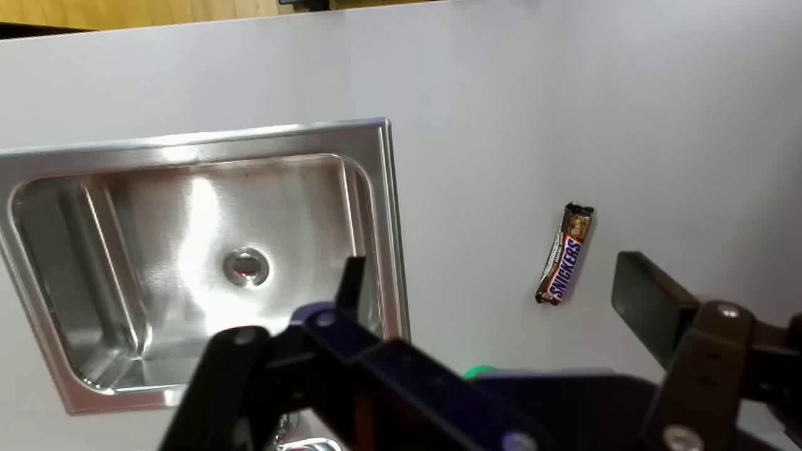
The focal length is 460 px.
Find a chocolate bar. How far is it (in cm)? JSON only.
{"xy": [565, 254], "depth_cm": 53.2}
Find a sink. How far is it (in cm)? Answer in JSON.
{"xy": [250, 148], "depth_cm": 51.3}
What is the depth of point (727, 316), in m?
0.109
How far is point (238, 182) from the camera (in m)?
0.617
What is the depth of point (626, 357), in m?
0.608
